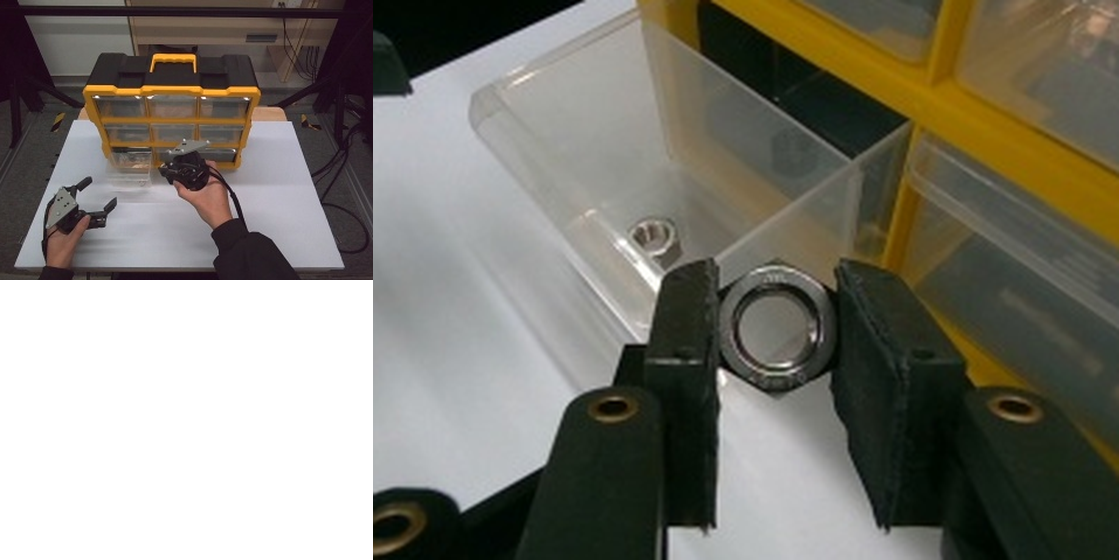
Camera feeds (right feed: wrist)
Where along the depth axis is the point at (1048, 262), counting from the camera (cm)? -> It's roughly 16.5cm from the lens.
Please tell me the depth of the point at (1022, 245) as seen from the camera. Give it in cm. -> Looks like 16.8cm.
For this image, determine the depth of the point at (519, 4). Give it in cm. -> Close to 114.6cm.
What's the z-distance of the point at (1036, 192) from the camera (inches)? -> It's 6.4in away.
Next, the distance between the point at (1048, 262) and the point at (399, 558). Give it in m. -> It comes to 0.161m.
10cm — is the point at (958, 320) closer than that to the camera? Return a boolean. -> false
